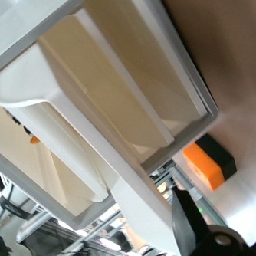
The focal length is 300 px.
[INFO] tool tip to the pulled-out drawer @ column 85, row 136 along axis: 8.5 cm
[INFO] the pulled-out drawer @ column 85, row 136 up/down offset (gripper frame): Up by 1.8 cm
